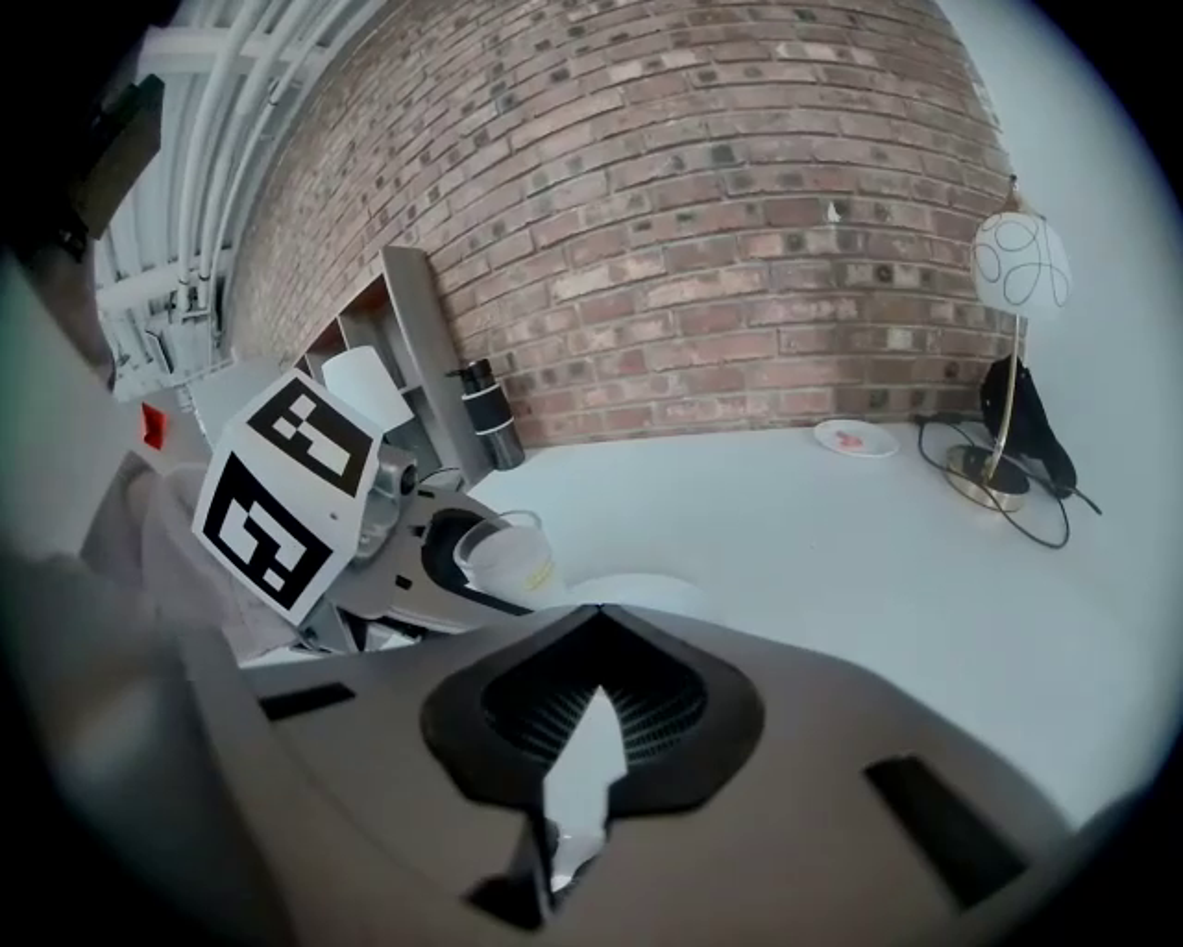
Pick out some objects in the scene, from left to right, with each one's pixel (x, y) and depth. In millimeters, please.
table lamp: [357, 376], 412 mm
gray shelf: [398, 315], 475 mm
black bottle: [485, 400], 551 mm
white plate: [651, 590], 254 mm

